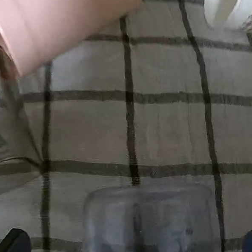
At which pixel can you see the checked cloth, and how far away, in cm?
(225, 132), 17.9 cm

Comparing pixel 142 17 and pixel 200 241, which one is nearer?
pixel 200 241

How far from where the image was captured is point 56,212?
0.524ft

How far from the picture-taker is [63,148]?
0.568 ft

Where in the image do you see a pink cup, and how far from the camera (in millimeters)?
[59, 8], 147 millimeters

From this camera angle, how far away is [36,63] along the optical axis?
0.523 feet

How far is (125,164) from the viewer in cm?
17.1

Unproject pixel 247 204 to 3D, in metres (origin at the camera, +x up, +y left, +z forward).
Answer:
(-0.053, -0.085, 0.163)

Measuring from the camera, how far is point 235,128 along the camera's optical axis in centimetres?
18.1

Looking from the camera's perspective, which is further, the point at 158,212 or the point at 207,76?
the point at 207,76

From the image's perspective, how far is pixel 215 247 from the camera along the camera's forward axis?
0.502 ft

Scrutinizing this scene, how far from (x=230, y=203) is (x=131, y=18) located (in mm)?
165

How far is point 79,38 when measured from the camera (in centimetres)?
17.8

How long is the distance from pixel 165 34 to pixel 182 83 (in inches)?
1.86

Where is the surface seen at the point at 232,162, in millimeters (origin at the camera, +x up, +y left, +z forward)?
(-25, -75, 172)

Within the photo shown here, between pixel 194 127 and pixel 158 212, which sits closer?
pixel 158 212

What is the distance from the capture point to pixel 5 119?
12.7 cm

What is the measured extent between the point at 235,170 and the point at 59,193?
0.122 m

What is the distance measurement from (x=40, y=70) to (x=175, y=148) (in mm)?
117
